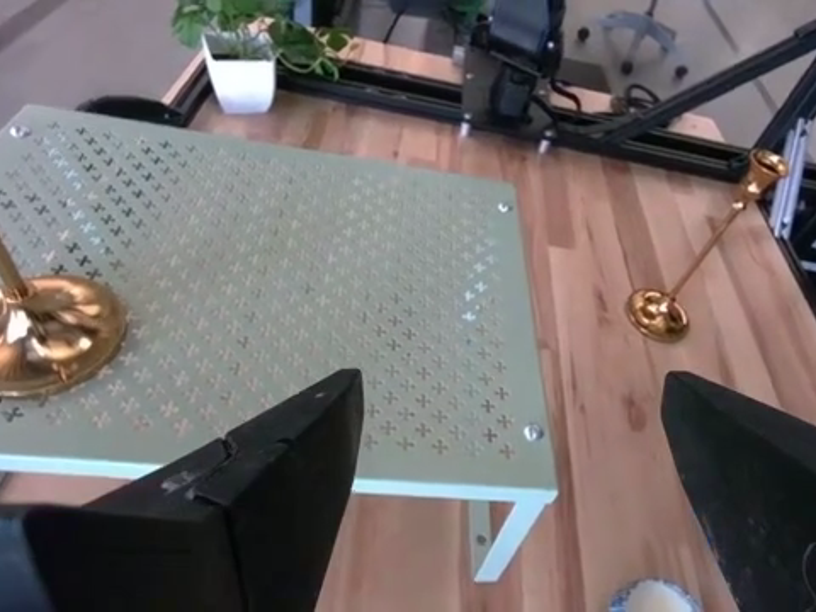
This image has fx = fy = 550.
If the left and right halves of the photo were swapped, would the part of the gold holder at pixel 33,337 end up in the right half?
Yes.
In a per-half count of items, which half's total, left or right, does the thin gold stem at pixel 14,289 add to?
Left.
